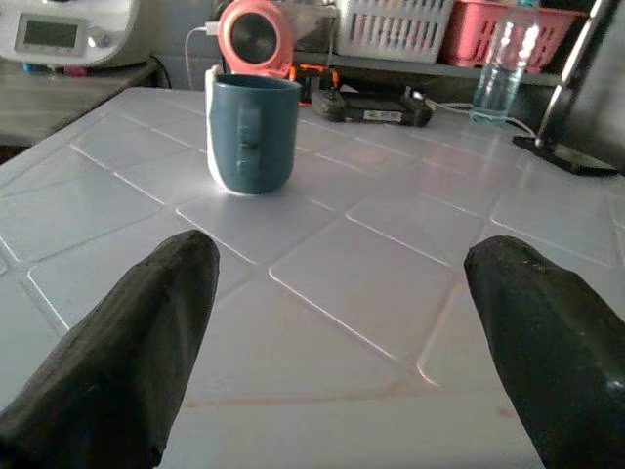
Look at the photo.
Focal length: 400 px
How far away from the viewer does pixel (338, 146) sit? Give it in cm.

That's 52 cm.

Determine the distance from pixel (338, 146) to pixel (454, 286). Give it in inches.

Close to 12 in.

